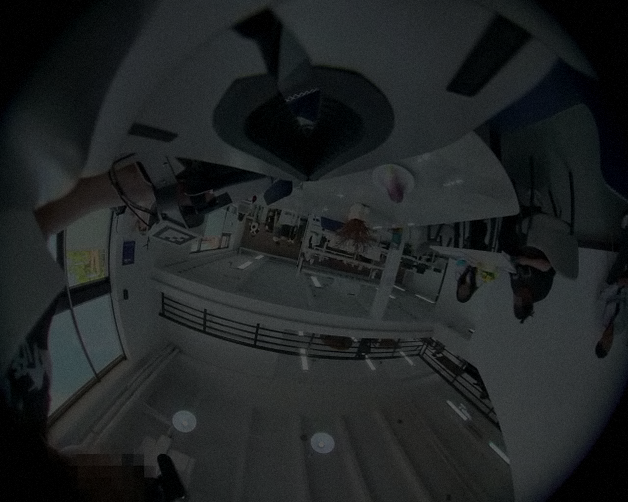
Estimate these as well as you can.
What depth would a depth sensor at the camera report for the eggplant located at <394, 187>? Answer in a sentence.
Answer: I'd estimate 40 centimeters.
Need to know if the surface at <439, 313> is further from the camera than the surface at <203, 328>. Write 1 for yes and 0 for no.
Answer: 1
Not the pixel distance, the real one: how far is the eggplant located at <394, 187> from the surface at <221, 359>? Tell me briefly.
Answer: ~516 centimeters
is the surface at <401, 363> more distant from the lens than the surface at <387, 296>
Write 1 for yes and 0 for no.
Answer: 1
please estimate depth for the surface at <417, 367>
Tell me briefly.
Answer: Estimated at 545 centimeters.
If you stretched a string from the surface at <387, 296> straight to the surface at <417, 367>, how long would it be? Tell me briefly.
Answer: Estimated: 633 centimeters.
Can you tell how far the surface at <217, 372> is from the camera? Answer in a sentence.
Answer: It's roughly 318 centimeters from the lens.
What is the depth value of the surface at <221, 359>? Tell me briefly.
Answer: Maybe 327 centimeters.
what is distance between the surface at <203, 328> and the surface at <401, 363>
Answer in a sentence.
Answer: The distance is about 872 centimeters.
